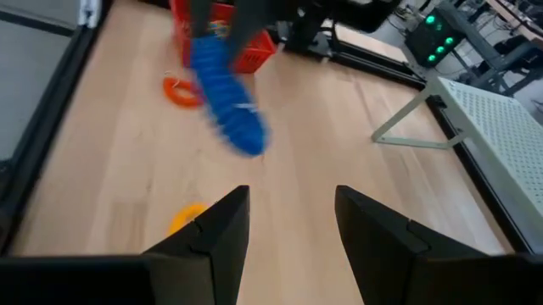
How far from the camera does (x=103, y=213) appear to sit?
264 millimetres

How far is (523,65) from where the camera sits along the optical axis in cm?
269.1

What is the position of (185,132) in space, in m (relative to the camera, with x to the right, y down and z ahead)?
(-0.109, -0.024, 0.355)

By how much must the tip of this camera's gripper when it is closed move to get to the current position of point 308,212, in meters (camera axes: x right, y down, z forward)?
(0.039, 0.061, 0.253)

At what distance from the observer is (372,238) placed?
0.077m

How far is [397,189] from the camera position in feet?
1.512

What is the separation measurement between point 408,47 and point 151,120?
385.9 cm

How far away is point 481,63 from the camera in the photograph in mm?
3034

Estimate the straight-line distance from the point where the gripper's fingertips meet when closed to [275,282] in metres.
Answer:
0.219

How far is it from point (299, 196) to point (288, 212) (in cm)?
3.0

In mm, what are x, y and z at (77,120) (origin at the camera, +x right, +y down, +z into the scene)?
(-216, -35, 307)

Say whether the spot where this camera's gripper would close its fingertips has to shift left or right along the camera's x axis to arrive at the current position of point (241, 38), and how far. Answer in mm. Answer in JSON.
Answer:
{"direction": "left", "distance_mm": 22}

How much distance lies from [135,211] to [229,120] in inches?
9.33

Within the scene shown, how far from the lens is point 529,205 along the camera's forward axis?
297 mm

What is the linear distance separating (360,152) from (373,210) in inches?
16.31

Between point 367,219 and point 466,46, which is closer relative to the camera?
point 367,219

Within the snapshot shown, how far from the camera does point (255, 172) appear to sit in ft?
1.194

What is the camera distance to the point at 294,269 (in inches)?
12.17

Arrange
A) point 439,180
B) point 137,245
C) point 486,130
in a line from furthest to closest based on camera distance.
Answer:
1. point 439,180
2. point 486,130
3. point 137,245

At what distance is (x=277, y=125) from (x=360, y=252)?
0.355 metres

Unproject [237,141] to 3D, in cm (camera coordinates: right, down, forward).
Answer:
(-1.0, -0.3, 8.7)

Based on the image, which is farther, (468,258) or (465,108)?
(465,108)

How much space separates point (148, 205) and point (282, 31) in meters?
0.433

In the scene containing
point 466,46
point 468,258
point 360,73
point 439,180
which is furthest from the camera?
point 466,46

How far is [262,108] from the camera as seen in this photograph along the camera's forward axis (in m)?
0.441

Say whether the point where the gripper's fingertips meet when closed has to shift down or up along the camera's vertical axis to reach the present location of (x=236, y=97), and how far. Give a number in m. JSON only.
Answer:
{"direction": "up", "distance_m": 0.036}

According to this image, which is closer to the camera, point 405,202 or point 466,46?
point 405,202
